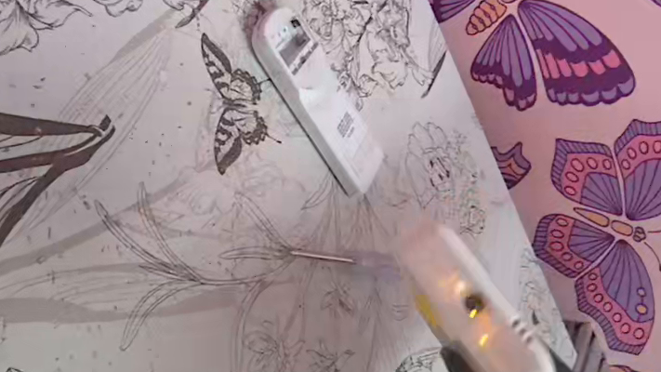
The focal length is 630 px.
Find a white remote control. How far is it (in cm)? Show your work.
Position in the image: (288, 50)
Edge pixels: (262, 13), (372, 181)
Size in the image = sqrt((372 - 262)**2 + (181 - 13)**2) = 201 px
Real size ~ 15.0 cm
Distance from the camera = focal length * real size / size in the image = 630 * 15.0 / 201 = 47.0 cm
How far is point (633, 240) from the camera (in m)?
0.72
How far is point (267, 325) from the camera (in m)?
0.40
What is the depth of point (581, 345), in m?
0.76
